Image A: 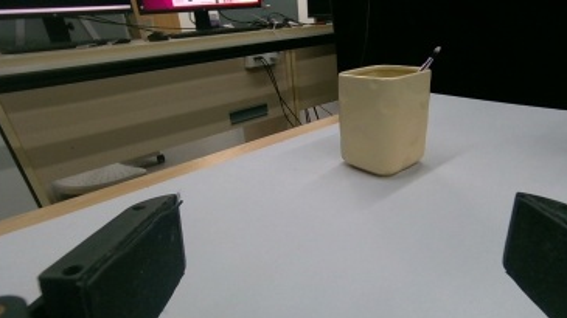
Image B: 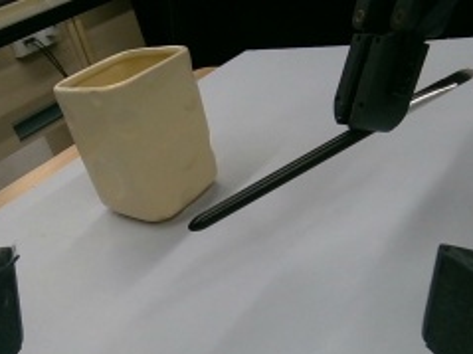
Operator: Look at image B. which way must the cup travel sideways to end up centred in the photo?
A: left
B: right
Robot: B
